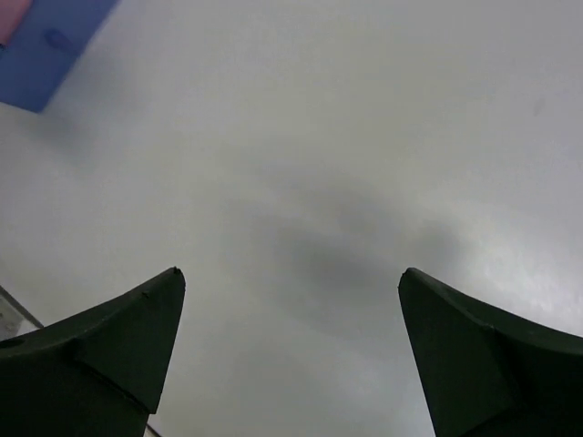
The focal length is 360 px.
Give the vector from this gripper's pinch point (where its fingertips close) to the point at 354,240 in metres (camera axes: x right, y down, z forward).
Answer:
(0.058, -0.004, 0.201)

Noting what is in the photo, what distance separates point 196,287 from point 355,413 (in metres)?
0.215

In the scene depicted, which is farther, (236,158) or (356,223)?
(236,158)

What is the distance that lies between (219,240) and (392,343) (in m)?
0.211

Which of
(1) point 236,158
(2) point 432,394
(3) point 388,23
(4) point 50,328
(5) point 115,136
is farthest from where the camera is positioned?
(5) point 115,136

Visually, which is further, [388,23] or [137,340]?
[388,23]

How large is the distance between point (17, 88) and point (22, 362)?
1.865 ft

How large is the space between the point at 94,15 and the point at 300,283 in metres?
0.427

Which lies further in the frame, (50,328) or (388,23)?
(388,23)

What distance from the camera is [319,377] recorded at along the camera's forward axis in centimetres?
35.3

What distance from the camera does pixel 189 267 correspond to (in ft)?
1.362

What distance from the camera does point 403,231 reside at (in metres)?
0.335

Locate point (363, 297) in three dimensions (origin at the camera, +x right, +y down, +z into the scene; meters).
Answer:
(0.062, 0.071, 0.344)

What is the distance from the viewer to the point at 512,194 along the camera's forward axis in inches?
12.01

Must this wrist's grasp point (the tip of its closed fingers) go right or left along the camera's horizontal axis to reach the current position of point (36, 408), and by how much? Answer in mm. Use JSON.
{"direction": "left", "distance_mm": 44}

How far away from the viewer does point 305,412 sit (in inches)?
14.01

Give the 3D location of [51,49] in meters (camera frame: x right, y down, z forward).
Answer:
(-0.318, -0.224, 0.457)

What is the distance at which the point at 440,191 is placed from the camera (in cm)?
32.5

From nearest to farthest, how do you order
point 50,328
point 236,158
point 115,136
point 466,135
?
point 50,328 < point 466,135 < point 236,158 < point 115,136

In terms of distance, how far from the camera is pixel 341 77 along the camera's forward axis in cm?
36.6

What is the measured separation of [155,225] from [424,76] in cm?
34.2

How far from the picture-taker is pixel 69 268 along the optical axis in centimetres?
48.4

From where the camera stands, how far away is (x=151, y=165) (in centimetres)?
44.5

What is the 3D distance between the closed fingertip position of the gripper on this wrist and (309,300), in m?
0.221

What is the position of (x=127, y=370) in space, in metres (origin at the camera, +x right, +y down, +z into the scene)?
(-0.047, 0.041, 0.098)

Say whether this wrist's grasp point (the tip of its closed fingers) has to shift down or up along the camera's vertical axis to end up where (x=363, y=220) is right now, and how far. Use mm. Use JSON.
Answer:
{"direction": "up", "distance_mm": 24}

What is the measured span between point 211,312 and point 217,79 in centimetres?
27.0
